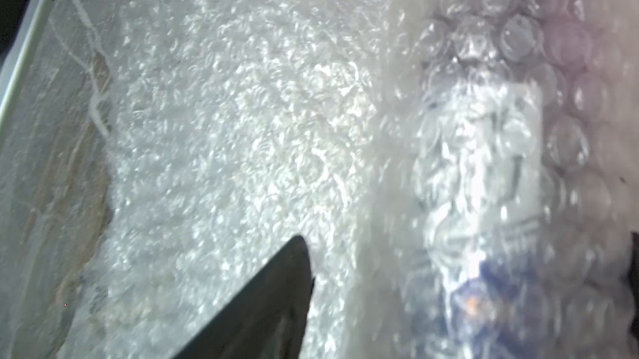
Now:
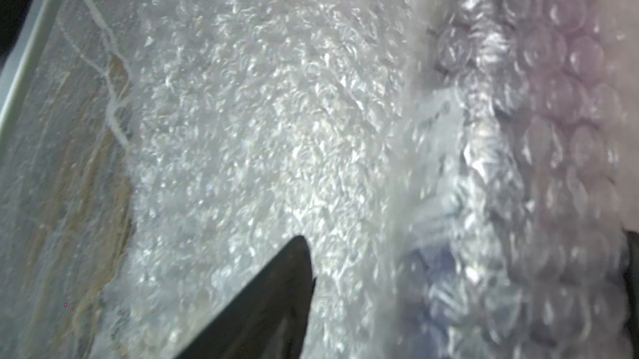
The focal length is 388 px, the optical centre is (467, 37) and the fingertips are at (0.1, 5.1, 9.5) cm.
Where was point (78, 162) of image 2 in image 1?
[64, 151]
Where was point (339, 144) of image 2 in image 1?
[296, 136]
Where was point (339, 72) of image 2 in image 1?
[299, 69]
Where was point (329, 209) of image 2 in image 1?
[285, 197]
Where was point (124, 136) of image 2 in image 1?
[104, 127]
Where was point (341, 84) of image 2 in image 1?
[299, 80]
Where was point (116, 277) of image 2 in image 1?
[95, 257]
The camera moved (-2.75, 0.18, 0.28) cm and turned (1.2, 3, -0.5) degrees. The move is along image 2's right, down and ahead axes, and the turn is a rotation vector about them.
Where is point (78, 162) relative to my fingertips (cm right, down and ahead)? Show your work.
In image 1: (64, 151)
Lens distortion: small
Without the rotation = (64, 151) rotated by (-1.2, -3, 0.5) degrees = (15, 163)
Disparity in x = 15 - 78 = -63 px
Pixels from centre = 15 - 467 = -452 px
Depth = (focal length * move right - pixels from centre * move ahead) / disparity = (388 * (-2.75) - (-452) * 0.28) / (-63) = (-1067 - (-126.56)) / (-63) = -940.44 / (-63) = 14.9 cm
Right of the camera ≈ -15.0 cm
Down from the camera ≈ 4.6 cm
Offset = (right, down, depth) - fingertips = (-15.0, 4.6, 14.9) - (0.1, 5.1, 9.5) = (-15.1, -0.5, 5.4) cm
Between the fingers? no
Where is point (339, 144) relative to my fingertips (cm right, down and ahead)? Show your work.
In image 1: (296, 136)
Lens distortion: small
Without the rotation = (296, 136) rotated by (-1.2, -3, 0.5) degrees = (269, 146)
Disparity in x = 269 - 339 = -70 px
Pixels from centre = 269 - 467 = -198 px
Depth = (focal length * move right - pixels from centre * move ahead) / disparity = (388 * (-2.75) - (-198) * 0.28) / (-70) = (-1067 - (-55.44)) / (-70) = -1011.56 / (-70) = 14.5 cm
Right of the camera ≈ -4.8 cm
Down from the camera ≈ 3.7 cm
Offset = (right, down, depth) - fingertips = (-4.8, 3.7, 14.5) - (0.1, 5.1, 9.5) = (-4.9, -1.4, 5.0) cm
Between the fingers? no
